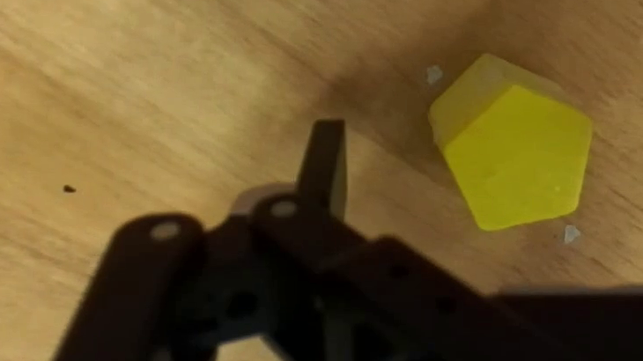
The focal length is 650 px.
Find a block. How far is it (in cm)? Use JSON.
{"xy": [510, 128], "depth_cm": 16.2}
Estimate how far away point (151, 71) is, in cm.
19.5
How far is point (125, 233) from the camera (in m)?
0.104
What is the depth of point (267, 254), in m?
0.109
